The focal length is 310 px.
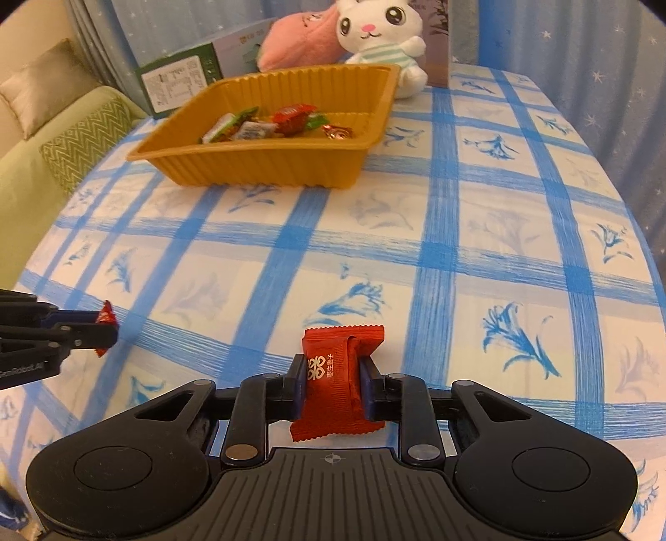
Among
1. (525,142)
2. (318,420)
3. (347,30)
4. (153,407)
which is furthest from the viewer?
(347,30)

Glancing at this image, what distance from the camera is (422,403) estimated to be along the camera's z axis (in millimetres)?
77

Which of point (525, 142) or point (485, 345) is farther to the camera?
point (525, 142)

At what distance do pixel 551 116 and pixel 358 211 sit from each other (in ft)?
1.21

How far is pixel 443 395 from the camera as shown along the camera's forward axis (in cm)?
8.7

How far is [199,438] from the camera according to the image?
0.223ft

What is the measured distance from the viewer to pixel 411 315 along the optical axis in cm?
20.0

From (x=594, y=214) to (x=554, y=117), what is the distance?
0.22 meters

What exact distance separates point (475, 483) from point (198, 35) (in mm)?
1193

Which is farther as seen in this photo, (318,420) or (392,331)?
(392,331)

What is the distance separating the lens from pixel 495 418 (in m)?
0.07

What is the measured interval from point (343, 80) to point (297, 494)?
0.41 m

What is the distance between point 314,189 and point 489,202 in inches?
6.39

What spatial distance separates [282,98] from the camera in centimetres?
36.4

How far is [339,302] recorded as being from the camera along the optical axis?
21.3cm

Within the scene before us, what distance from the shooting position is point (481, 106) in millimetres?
347

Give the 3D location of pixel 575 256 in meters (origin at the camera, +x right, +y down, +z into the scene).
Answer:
(0.204, -0.027, 0.202)

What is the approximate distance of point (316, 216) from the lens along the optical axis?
10.36 inches

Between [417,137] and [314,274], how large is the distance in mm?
206

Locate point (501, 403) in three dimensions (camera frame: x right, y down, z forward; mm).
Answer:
(47, 32, 73)

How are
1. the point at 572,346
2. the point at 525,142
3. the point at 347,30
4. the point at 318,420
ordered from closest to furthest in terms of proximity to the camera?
the point at 318,420 → the point at 572,346 → the point at 525,142 → the point at 347,30

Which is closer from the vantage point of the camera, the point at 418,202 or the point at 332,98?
the point at 418,202

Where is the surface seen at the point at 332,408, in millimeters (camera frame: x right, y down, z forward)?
(0, 52, 127)
